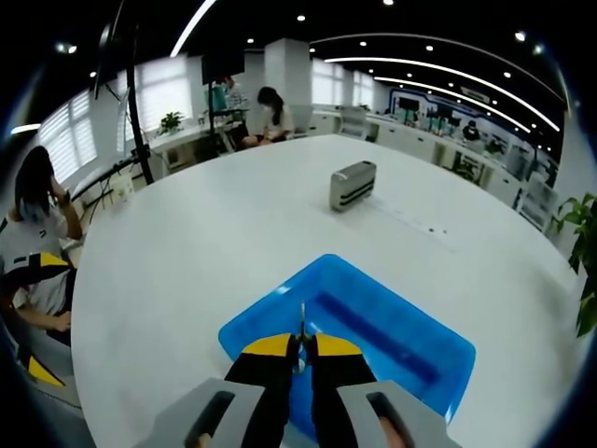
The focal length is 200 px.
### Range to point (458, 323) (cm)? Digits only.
16.0

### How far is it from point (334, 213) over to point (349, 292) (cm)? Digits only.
18.1

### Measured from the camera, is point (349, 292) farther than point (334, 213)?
nope

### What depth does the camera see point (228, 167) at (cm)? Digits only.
52.5

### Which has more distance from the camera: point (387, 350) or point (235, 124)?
point (235, 124)

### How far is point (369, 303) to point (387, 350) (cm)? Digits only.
5.1

